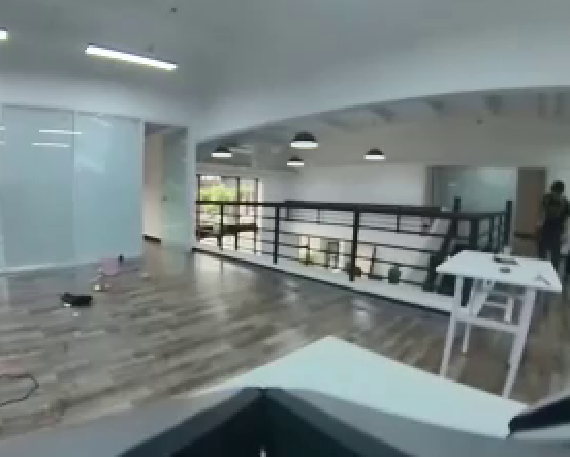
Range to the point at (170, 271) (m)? Roughly 3.780m.
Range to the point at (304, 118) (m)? Roughly 3.759m.
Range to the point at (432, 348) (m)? Roughly 2.099m.
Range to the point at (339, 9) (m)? Roughly 3.231m.
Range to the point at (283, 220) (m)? Roughly 4.571m.
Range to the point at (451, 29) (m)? Roughly 2.495m.
